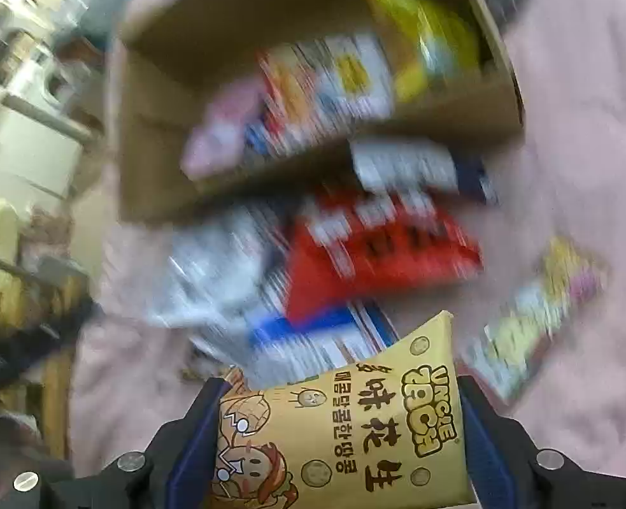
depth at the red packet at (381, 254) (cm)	18.8
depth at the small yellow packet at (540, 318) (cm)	15.8
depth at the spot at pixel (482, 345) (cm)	17.7
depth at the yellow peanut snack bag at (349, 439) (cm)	8.8
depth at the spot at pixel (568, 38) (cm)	20.1
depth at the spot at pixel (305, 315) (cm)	19.9
